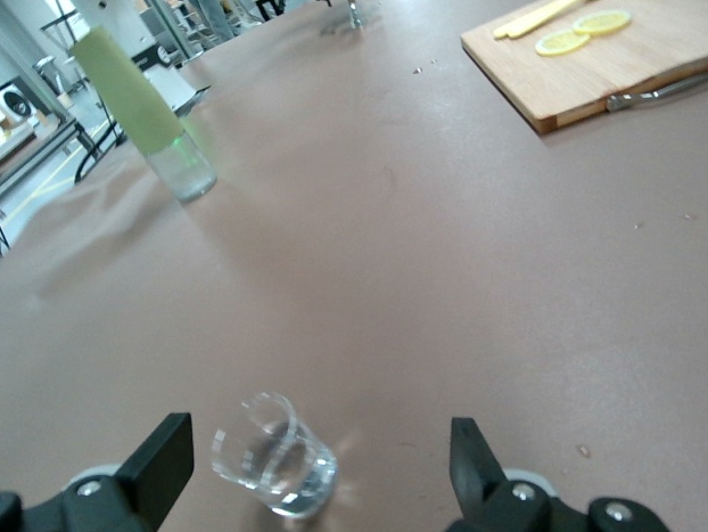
Which sits in front relative to the camera, the point at (236, 325) or the point at (686, 375)?
Answer:
the point at (686, 375)
Which sits in front relative to the camera, the point at (637, 106) or the point at (653, 415)?
Answer:
the point at (653, 415)
Which sits in front relative to the camera, the point at (375, 174) or the point at (369, 394)?
Answer:
the point at (369, 394)
camera to the point at (364, 17) distance pls
A rough figure will do.
Answer:
about 105 cm
What is the direct line distance between the point at (653, 415) and the point at (637, 106)? A rough figure will do.
Answer:
about 30 cm
If I drew a straight line from the point at (686, 375) to the point at (375, 174), how long would it be? A rough figure will do.
Answer:
about 35 cm
Could you tell me how far apart the point at (236, 325) and the point at (369, 394) really are? A rough figure will do.
Answer:
about 16 cm
